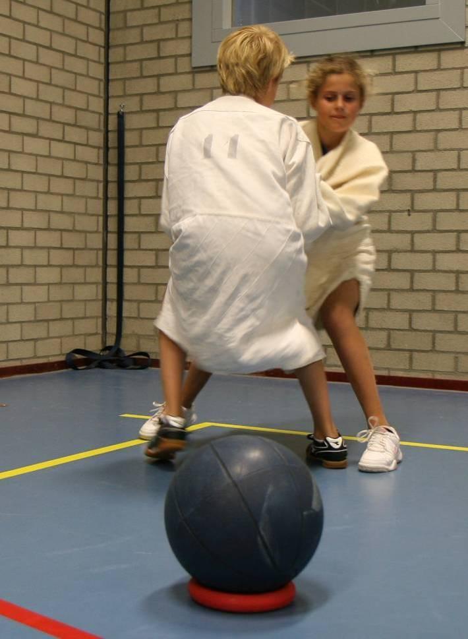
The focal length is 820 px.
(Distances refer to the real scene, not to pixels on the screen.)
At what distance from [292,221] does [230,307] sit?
331 millimetres

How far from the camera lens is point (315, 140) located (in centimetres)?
297

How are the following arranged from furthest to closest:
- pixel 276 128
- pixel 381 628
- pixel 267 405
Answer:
pixel 267 405
pixel 276 128
pixel 381 628

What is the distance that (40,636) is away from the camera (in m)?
1.45

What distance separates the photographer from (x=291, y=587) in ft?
5.35

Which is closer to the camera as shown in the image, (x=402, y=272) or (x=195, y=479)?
(x=195, y=479)

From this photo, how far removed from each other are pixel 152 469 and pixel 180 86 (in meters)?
3.67

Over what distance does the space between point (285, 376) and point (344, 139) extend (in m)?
2.57

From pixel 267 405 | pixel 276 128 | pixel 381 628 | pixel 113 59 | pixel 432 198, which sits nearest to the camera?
pixel 381 628

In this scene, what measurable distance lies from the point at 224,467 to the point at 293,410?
2367 millimetres

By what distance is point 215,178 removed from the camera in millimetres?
2473

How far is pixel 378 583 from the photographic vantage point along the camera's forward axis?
1.74 meters

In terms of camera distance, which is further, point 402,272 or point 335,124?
point 402,272

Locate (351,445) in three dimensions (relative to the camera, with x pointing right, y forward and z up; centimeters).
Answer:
(45, 319, -49)

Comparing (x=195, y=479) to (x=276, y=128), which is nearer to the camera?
(x=195, y=479)

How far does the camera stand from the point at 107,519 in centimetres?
216

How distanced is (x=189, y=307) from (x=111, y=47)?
4.02m

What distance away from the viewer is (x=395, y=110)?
4.99m

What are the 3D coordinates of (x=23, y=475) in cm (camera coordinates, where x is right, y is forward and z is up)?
(-67, 263, -50)

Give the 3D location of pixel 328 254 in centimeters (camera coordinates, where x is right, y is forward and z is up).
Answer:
(33, 290, 23)

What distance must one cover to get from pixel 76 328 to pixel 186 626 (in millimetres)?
4369

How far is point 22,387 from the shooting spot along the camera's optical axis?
15.3 ft

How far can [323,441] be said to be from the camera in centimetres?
280
